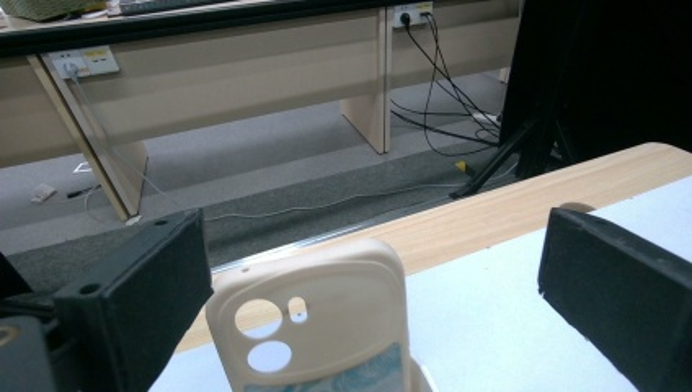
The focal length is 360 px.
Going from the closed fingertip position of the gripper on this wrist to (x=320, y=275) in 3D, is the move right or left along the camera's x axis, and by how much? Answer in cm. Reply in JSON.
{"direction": "left", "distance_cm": 1.9}

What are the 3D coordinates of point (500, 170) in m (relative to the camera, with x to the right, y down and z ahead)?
(0.697, -0.117, 1.589)

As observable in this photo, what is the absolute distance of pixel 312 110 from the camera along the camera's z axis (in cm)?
234.2

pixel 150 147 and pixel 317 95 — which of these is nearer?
pixel 317 95

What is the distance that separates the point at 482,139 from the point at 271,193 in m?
1.121

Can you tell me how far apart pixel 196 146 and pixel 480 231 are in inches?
77.96

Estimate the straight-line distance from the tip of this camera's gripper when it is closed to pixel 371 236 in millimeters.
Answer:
312

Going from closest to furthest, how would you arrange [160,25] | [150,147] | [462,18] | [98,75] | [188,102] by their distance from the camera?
1. [160,25]
2. [98,75]
3. [188,102]
4. [462,18]
5. [150,147]

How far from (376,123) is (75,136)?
4.115 feet

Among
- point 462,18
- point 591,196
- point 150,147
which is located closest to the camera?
point 591,196

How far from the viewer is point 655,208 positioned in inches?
15.58

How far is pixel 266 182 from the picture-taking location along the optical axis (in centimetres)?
171.3

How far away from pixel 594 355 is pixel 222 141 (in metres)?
2.092

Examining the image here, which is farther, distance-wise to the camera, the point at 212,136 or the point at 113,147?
the point at 212,136

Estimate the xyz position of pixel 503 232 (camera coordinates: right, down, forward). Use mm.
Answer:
(184, 42, 410)

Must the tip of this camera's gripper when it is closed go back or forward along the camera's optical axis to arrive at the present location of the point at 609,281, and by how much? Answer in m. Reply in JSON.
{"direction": "back", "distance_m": 0.040}

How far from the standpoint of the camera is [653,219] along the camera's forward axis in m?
0.382

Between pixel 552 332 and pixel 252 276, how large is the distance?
268 mm

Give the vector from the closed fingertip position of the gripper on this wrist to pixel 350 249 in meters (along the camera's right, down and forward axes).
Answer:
(-0.008, 0.014, 0.029)

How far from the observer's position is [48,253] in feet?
4.726

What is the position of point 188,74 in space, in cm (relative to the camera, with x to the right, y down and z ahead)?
(-59.7, -46.5, 134.0)

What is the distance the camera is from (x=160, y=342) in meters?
0.071

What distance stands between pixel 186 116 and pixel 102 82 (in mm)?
301

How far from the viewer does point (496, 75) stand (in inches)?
96.43

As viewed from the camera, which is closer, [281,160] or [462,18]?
[462,18]

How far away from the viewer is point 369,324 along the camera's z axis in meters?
0.154

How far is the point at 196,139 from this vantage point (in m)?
2.147
